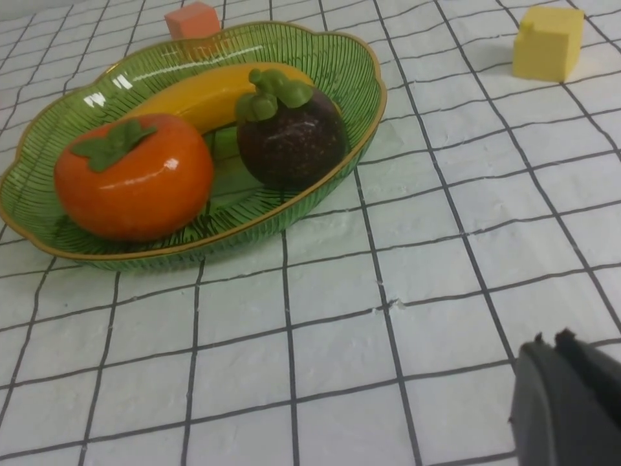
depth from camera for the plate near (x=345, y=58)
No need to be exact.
Somewhere near 16 inches.
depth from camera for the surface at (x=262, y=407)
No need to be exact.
Somewhere near 10 inches.
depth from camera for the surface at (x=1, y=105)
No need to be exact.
Somewhere near 22 inches.
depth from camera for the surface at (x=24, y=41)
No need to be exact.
Somewhere near 26 inches.
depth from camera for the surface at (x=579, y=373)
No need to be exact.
Somewhere near 4 inches.
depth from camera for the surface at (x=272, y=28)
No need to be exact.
Somewhere near 18 inches.
